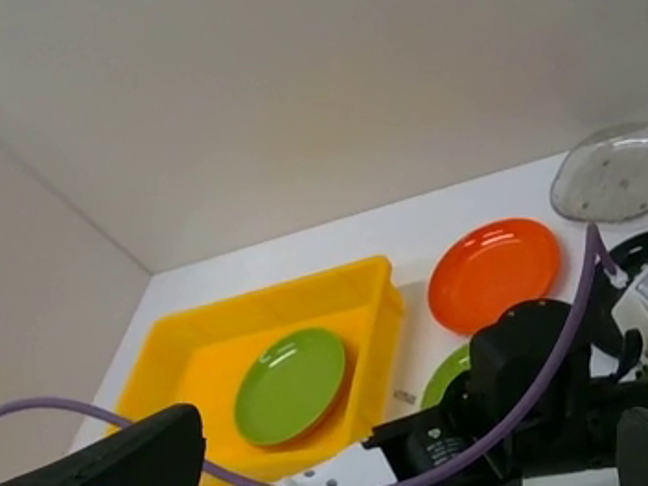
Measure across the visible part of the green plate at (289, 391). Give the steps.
True size ≈ 14.6 cm
Opposite edges: (248, 438), (334, 335)
Size in the image = √((334 − 248)² + (438 − 335)²) = 134 px
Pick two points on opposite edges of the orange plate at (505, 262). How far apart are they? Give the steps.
True size ≈ 14.8 cm
Opposite edges: (430, 304), (554, 239)
Size in the image = √((554 − 430)² + (304 − 239)²) = 140 px
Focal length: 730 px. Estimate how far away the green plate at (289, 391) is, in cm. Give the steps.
Distance = focal length × true size ÷ size in the image = 730 × 14.6 ÷ 134 = 79.5 cm
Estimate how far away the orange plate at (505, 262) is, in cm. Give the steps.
Distance = focal length × true size ÷ size in the image = 730 × 14.8 ÷ 140 = 77.2 cm
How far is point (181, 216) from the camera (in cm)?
103.8
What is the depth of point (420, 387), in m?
0.73
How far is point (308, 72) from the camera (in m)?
0.81
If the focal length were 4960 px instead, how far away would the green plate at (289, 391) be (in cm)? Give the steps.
Distance = focal length × true size ÷ size in the image = 4960 × 14.6 ÷ 134 = 540.4 cm
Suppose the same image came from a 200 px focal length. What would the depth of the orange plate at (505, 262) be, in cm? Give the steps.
Distance = focal length × true size ÷ size in the image = 200 × 14.8 ÷ 140 = 21.1 cm
